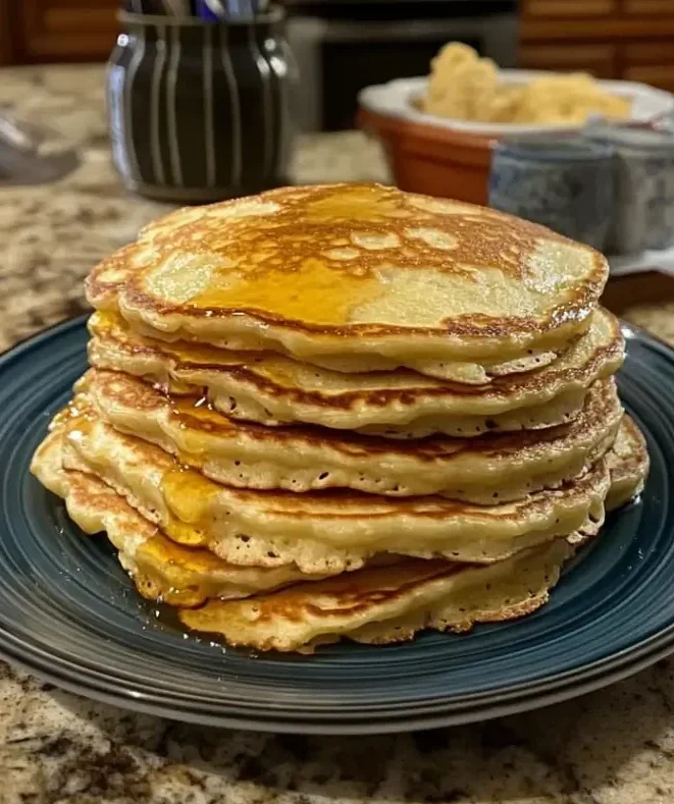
(1) Compare the depth of the yellow food in bowl at (x=512, y=101) and the golden brown pancake at (x=319, y=512); which is closer to the camera?
Solution: The golden brown pancake.
(2) Looking at this picture, how long is the yellow food in bowl at (x=512, y=101), in m?
Solution: 0.103 meters.
(3) Okay, and how long is the golden brown pancake at (x=319, y=512), in m?
Solution: 0.160 meters.
(4) Depth-wise, which is further back, the top pancake at (x=356, y=278) or the terracotta bowl at (x=465, y=141)?
Solution: The terracotta bowl.
